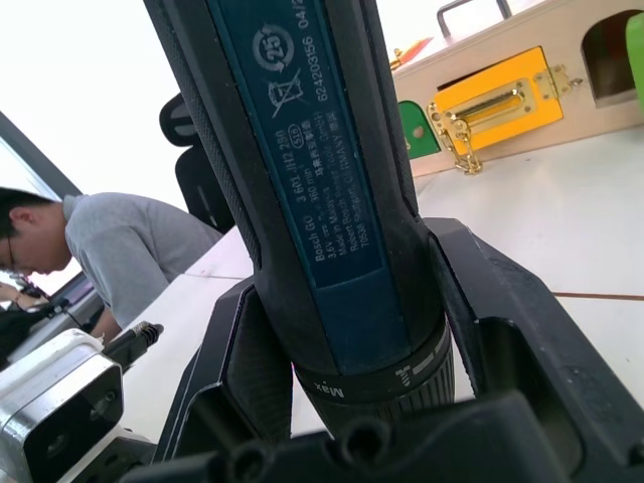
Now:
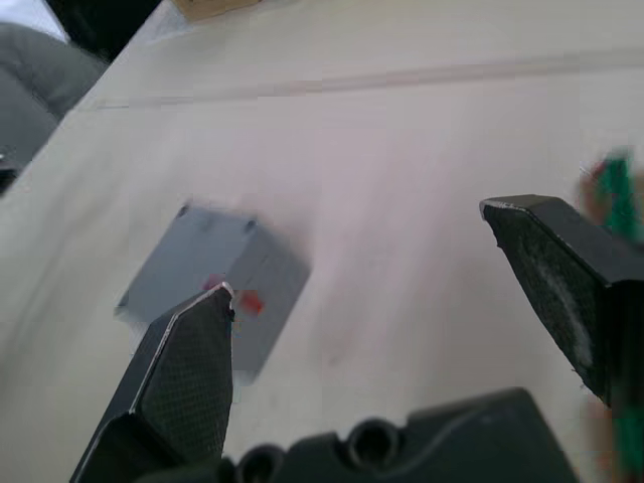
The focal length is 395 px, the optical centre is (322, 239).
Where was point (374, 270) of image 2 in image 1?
out of view
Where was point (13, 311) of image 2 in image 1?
out of view
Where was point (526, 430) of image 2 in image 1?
on the gripper
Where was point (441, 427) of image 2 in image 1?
on the gripper
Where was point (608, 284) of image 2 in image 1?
on the gripper
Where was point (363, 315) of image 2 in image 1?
out of view
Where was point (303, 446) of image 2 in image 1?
on the gripper
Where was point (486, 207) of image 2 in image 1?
on the gripper
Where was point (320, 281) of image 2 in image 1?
out of view
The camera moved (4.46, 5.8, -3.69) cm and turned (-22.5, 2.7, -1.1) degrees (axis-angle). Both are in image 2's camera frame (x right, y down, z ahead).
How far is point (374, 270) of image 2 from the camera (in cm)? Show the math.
Match in image 1: out of view, so can't triangulate
Depth by eye: about 20.1 cm
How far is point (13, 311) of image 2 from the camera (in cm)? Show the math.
Match in image 1: out of view, so can't triangulate
Depth by eye: about 29.9 cm
